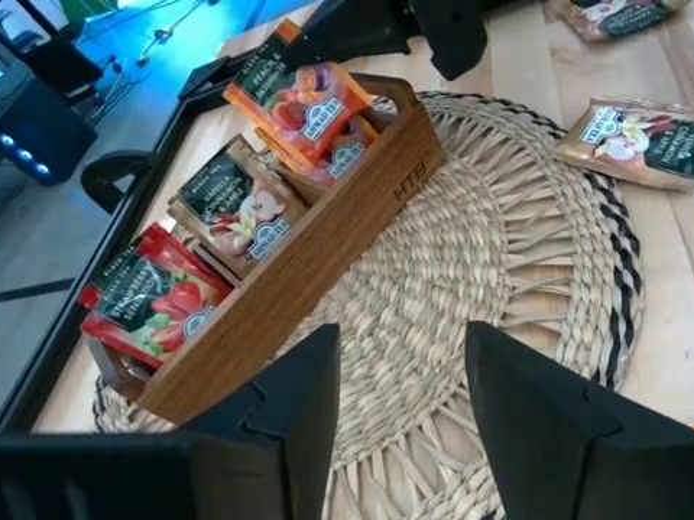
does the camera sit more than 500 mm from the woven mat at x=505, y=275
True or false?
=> false
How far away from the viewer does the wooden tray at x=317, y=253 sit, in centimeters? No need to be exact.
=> 29 cm
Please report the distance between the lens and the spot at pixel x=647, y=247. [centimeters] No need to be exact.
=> 23 cm
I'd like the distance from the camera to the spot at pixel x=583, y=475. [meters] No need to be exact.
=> 0.06 m
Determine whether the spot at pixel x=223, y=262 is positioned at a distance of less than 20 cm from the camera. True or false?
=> false
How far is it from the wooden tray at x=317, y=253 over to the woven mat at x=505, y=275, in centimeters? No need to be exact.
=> 11 cm
